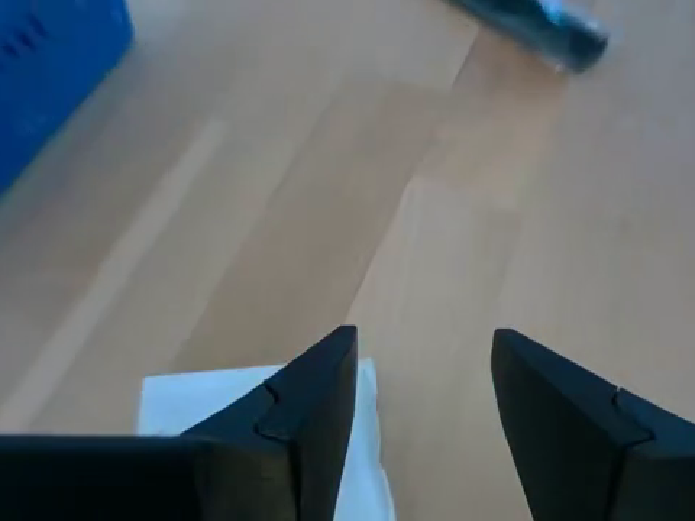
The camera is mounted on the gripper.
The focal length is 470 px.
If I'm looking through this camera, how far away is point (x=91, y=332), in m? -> Approximately 0.17m.
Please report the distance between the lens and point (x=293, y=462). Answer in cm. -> Approximately 6cm.
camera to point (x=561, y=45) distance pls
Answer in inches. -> Approximately 8in.
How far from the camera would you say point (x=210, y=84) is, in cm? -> Approximately 22cm.
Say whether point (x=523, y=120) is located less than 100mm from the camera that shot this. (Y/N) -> N.
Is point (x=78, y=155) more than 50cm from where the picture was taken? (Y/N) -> N.
